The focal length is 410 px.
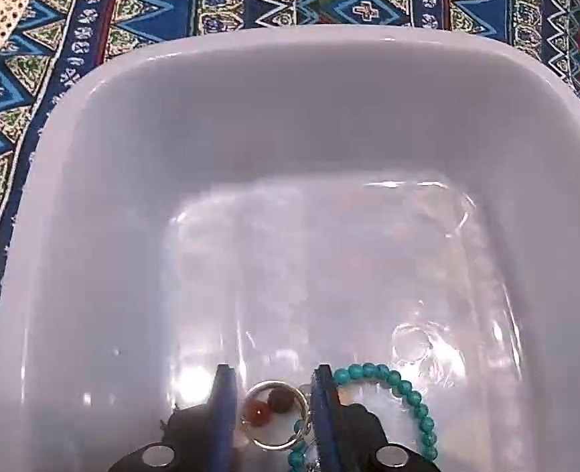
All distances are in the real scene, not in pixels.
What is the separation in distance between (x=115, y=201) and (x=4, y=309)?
63 millimetres

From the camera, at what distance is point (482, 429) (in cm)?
14.2

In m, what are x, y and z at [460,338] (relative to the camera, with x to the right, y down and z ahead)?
(0.073, 0.042, 0.161)

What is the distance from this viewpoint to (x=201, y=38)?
0.479 ft

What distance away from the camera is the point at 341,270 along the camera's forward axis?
17.5cm

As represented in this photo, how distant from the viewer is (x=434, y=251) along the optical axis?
18.1 cm

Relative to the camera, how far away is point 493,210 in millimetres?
185

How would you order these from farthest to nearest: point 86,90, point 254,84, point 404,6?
point 404,6 → point 254,84 → point 86,90

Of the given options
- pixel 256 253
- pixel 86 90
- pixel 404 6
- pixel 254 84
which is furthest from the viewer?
pixel 404 6

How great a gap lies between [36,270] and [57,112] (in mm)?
64

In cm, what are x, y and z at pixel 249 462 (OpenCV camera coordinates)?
(-1.4, 8.2, 13.4)

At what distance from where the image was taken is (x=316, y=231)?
18.4cm

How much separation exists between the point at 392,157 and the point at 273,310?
9.2 cm

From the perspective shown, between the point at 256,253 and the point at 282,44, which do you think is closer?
the point at 282,44

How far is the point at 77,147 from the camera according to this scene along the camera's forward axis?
12.5 cm

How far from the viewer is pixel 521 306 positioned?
165mm

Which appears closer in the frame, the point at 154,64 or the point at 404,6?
the point at 154,64

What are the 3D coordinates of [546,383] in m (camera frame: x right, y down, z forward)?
(0.112, 0.060, 0.144)

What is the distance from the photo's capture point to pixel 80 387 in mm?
102

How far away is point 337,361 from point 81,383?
0.096 m

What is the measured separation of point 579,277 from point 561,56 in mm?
210

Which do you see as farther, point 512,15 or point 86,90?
point 512,15

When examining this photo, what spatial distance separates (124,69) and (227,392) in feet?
0.396
